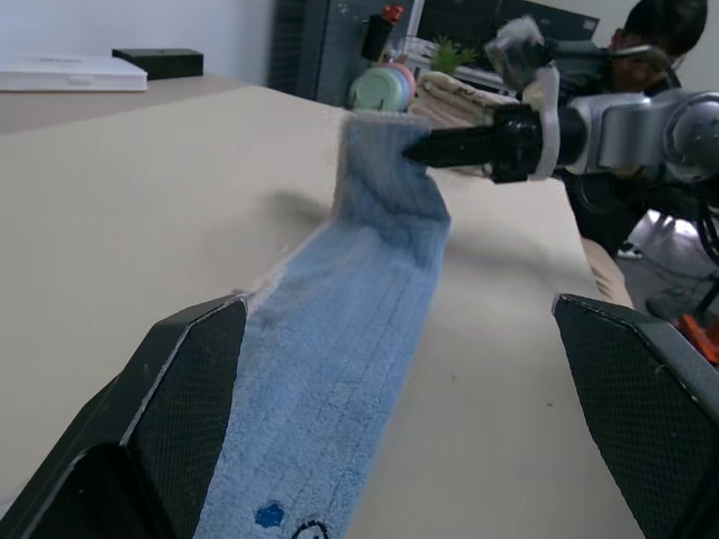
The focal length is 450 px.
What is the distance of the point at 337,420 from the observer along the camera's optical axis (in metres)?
0.21

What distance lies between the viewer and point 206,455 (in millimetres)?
77

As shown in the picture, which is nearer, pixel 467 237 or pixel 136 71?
pixel 467 237

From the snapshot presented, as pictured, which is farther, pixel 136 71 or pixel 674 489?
pixel 136 71

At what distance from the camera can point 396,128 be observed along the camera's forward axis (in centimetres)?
36.2

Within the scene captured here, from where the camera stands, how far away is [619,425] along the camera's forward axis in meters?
0.08

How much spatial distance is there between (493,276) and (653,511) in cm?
33.0

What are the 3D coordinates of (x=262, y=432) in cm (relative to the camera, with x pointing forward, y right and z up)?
(19.4, -4.2, -7.2)

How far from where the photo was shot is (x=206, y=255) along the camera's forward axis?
0.31 meters

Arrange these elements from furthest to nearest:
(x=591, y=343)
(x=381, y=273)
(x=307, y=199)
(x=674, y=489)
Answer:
(x=307, y=199)
(x=381, y=273)
(x=591, y=343)
(x=674, y=489)

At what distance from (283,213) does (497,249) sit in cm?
21.1

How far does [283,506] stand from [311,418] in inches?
1.75

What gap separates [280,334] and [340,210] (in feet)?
0.58

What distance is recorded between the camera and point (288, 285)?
291mm

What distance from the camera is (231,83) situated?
2.684 feet

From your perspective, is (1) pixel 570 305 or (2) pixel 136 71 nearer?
(1) pixel 570 305

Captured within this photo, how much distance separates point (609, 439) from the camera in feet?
0.26

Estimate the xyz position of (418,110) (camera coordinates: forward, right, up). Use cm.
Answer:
(67.2, 9.2, 24.5)

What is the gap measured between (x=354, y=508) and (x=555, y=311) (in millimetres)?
126

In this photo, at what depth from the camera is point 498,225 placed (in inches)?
19.67

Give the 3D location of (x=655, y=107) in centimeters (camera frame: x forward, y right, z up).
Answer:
(33.2, 22.6, 12.5)

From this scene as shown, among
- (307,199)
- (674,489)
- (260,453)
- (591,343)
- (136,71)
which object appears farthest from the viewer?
(136,71)
